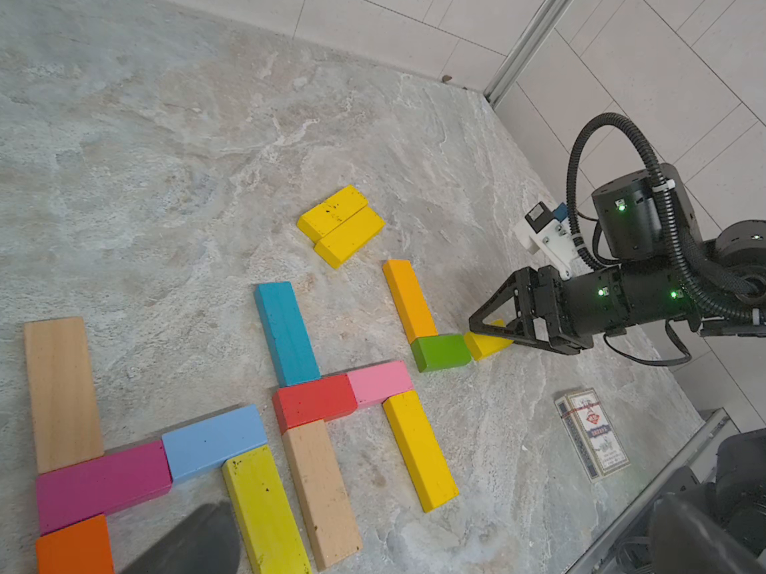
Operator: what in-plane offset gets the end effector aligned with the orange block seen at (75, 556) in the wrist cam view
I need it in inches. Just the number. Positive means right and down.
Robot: [-7.5, 5.6]
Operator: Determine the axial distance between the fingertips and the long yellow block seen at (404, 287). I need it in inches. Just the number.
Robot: 13.7
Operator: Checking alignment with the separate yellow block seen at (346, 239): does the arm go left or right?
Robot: left
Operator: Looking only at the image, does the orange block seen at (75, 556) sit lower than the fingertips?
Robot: Yes
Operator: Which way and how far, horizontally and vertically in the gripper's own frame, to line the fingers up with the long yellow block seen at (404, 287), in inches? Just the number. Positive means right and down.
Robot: [-1.7, 5.8]
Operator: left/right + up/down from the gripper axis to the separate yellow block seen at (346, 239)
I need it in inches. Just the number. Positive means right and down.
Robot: [-4.1, 3.9]
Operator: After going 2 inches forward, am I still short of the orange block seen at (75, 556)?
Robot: Yes
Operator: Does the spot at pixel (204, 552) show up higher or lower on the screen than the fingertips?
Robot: Lower
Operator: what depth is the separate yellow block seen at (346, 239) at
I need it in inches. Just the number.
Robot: 18.1
